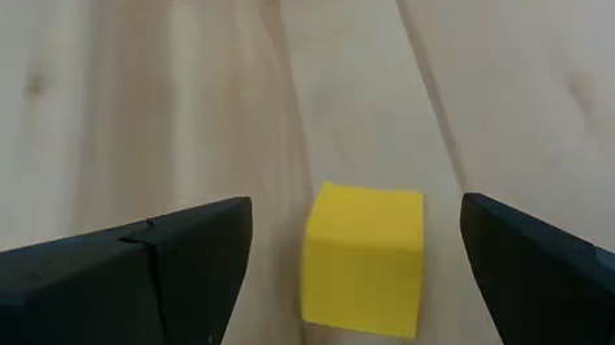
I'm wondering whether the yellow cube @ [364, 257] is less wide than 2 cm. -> no
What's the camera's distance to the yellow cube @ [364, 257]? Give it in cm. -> around 10.6 cm
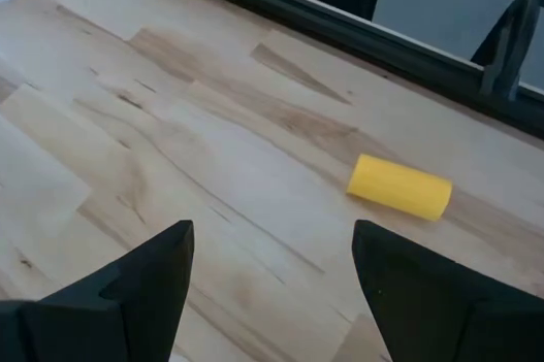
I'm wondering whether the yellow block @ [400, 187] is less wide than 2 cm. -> no
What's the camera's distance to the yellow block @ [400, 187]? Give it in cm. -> around 22.5 cm
